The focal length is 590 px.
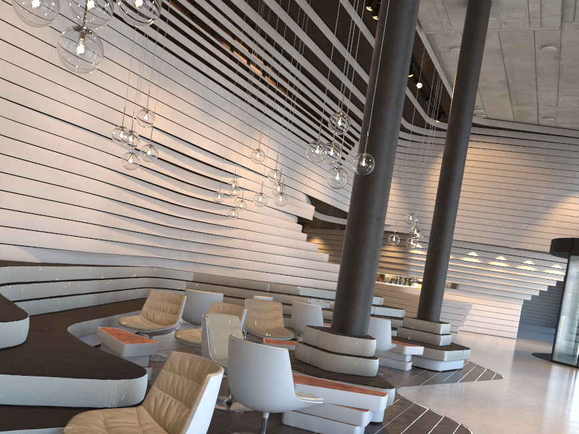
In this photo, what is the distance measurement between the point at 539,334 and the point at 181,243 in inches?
689

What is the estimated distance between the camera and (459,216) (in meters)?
17.6

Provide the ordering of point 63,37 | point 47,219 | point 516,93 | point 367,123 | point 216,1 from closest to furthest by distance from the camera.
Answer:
point 63,37, point 367,123, point 47,219, point 216,1, point 516,93

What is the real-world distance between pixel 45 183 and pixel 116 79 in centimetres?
170

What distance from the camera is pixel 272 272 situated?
36.5 feet

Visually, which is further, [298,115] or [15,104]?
[298,115]

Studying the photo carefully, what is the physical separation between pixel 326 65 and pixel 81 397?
10457mm

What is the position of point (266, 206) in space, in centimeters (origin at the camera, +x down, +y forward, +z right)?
(-19, 1151, -44)

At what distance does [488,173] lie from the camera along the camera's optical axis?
17.6 meters

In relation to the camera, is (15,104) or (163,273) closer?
(15,104)

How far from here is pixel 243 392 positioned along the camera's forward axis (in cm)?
388

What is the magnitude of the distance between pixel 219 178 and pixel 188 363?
23.5 ft

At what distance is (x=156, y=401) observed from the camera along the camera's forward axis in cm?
302

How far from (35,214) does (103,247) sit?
1015mm

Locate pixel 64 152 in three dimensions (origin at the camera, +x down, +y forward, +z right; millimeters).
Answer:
(-730, 6716, -2544)

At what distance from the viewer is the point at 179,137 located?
873 centimetres

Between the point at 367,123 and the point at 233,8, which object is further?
the point at 233,8

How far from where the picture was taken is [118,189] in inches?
307

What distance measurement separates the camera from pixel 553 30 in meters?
11.3

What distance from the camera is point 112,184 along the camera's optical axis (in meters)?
7.74

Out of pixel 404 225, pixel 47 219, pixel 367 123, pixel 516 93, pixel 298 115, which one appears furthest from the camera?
pixel 404 225

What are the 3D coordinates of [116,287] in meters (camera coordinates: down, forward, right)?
(1.02, 8.37, -2.49)

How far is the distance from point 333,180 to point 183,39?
4907mm
